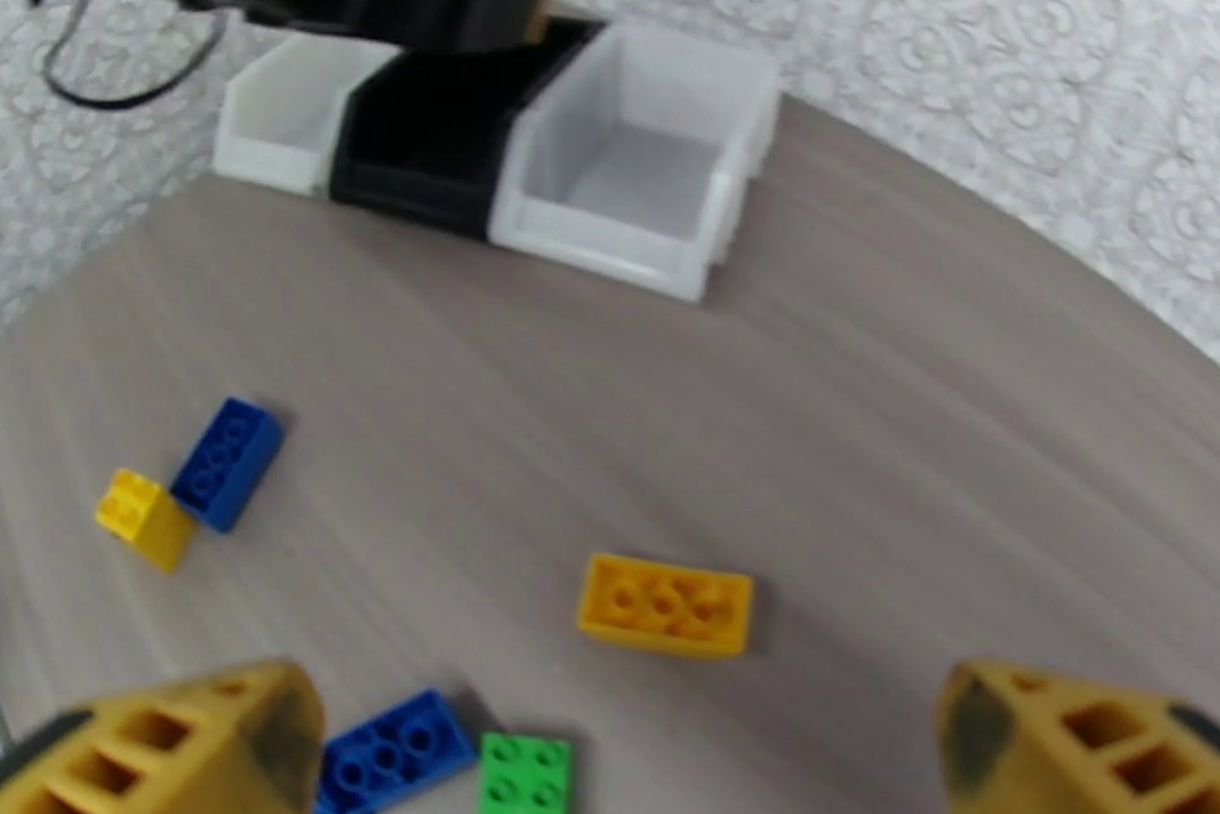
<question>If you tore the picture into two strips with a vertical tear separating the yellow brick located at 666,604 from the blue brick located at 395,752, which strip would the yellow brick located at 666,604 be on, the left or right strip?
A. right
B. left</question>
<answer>A. right</answer>
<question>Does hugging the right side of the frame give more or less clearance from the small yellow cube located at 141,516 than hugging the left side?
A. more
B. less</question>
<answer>A. more</answer>
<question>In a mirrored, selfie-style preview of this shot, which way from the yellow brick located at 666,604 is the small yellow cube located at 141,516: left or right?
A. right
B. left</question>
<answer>A. right</answer>
